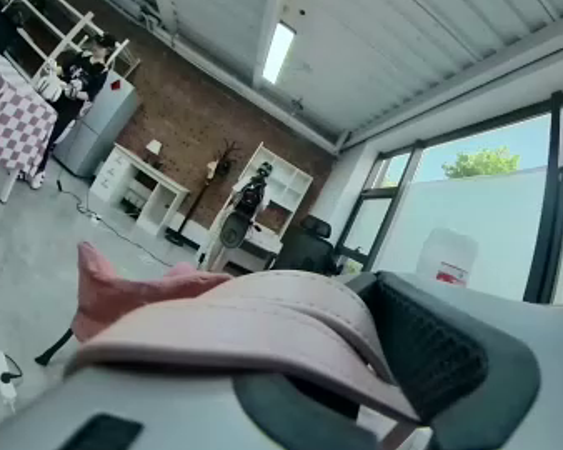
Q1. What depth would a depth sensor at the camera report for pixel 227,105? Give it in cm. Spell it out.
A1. four hundred eighty-five centimetres

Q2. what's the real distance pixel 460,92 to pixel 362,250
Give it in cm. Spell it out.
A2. two hundred thirty-nine centimetres

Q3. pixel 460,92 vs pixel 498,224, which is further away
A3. pixel 460,92

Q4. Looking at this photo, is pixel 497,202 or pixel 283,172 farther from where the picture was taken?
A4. pixel 283,172

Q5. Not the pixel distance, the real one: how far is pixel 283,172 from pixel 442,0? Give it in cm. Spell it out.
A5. three hundred ninety-four centimetres

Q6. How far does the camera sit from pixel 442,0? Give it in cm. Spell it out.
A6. one hundred twenty-six centimetres

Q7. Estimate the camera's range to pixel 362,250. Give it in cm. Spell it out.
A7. three hundred forty-one centimetres

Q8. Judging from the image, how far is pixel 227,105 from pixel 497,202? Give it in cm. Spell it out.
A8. four hundred eighty-nine centimetres

